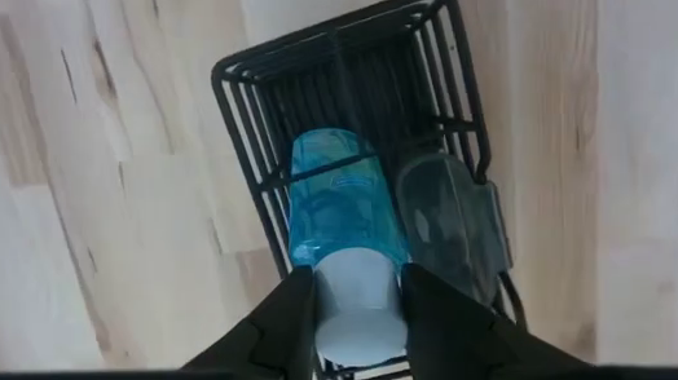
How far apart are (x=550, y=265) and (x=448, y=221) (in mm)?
137

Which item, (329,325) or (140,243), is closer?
(329,325)

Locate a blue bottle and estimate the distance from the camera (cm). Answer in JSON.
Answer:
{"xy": [344, 204], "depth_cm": 12.2}

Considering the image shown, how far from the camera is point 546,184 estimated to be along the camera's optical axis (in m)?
0.231

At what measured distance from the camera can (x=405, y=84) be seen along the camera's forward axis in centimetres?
21.0

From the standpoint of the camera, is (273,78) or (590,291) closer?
(273,78)

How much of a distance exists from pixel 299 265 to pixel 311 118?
111 mm

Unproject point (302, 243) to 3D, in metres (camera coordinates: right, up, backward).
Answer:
(-0.010, -0.015, -0.114)

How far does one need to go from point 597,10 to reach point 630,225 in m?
0.115

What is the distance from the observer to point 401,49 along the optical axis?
0.685 feet

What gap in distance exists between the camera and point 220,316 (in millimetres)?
250

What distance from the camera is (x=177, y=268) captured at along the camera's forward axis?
9.62 inches

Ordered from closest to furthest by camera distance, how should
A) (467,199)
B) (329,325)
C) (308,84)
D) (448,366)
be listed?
(448,366) → (329,325) → (467,199) → (308,84)

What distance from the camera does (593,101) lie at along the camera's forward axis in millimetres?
221

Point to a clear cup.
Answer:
(449, 221)

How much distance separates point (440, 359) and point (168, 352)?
0.232 m

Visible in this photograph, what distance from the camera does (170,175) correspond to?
23.3 centimetres

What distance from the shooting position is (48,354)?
0.258 meters

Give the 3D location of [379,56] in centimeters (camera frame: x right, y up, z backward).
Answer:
(2.0, 6.5, -20.7)
